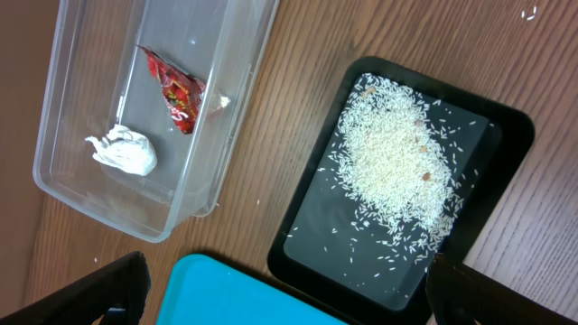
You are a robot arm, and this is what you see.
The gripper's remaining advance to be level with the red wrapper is 28 centimetres.
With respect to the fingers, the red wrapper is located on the left.
